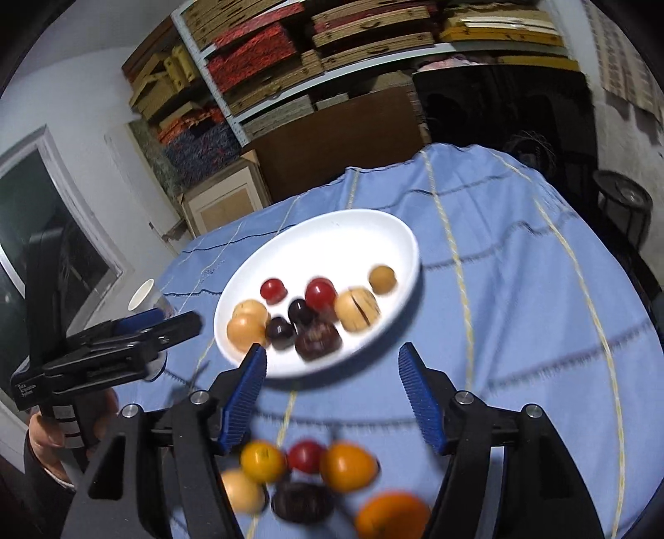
**What distance separates the spot at column 294, row 437 from the camera (inches)?**
7.4 inches

**ok so the spot at column 331, row 118 and the spot at column 405, row 96, which one is further away from the camera in this shot**
the spot at column 331, row 118

**The spot at column 481, row 184 from the spot at column 147, row 266, distance (inches)?**
64.3 inches

**Judge whether the spot at column 147, row 266 lies more than 80 inches away from the camera. (yes/no)**
no

